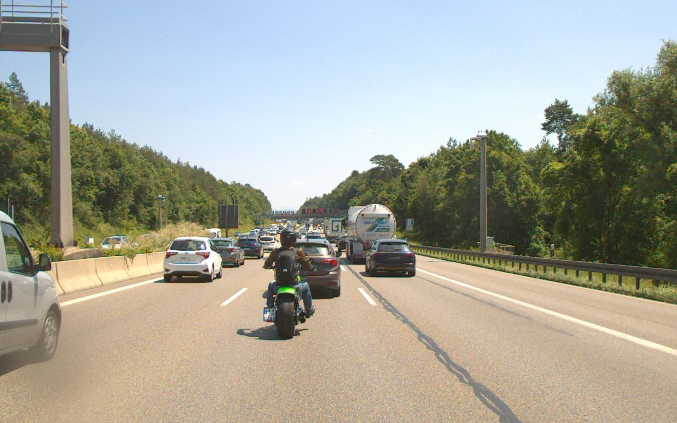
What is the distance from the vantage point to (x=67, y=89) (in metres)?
23.5

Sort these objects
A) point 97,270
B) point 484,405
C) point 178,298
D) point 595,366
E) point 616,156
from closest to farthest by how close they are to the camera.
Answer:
point 484,405 → point 595,366 → point 178,298 → point 97,270 → point 616,156

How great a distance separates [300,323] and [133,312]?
16.8ft

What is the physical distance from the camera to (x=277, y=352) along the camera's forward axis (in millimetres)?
10271

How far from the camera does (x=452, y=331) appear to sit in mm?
12785

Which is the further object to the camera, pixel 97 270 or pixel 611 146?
pixel 611 146

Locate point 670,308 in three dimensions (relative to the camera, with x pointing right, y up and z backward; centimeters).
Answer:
(754, -211, -1737)

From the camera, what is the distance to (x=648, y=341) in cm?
1159

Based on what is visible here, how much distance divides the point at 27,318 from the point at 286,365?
301cm

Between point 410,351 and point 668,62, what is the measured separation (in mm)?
39780

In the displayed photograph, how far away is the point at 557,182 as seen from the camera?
54.3 m

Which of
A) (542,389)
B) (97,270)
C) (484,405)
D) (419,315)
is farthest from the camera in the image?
(97,270)

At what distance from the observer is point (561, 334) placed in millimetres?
12367

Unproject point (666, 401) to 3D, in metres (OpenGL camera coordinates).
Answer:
(3.13, -1.73, -7.27)

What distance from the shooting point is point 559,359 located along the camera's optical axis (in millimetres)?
9830

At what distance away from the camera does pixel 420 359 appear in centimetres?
973

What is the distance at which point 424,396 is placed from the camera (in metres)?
7.45

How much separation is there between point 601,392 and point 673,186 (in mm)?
41503

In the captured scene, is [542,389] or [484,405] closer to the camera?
[484,405]

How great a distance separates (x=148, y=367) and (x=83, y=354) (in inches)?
54.6

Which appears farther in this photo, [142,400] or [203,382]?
[203,382]

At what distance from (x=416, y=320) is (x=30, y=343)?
25.1 feet

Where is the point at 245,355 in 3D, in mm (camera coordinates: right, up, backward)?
(-1217, -1798, -9948)
